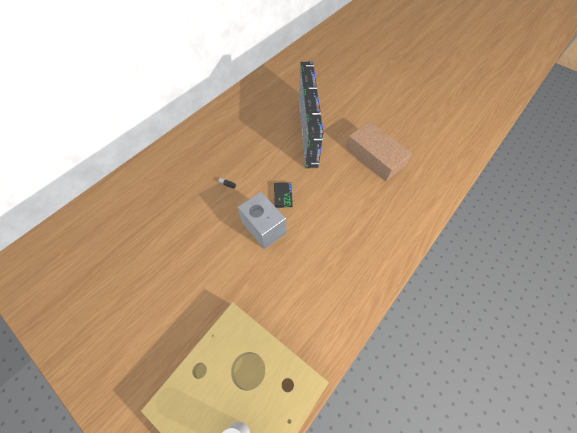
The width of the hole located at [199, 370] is 0.021 m.
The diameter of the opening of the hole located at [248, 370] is 0.050 m.
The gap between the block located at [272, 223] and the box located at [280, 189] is 0.018 m.
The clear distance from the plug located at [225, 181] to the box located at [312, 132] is 0.155 m.
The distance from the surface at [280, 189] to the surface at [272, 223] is 0.117 m.
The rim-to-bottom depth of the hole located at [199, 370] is 0.017 m.
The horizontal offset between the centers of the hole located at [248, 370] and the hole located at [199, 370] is 0.071 m.
